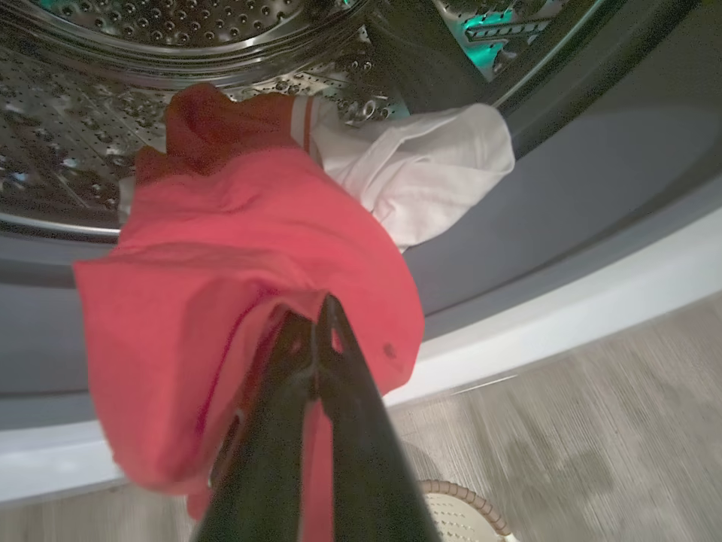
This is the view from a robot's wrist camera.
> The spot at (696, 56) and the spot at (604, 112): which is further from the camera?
spot at (604, 112)
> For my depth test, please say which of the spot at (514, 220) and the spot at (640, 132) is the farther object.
spot at (514, 220)
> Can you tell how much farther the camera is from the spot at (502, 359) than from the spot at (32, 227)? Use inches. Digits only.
3.2
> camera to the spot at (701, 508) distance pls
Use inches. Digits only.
20.3
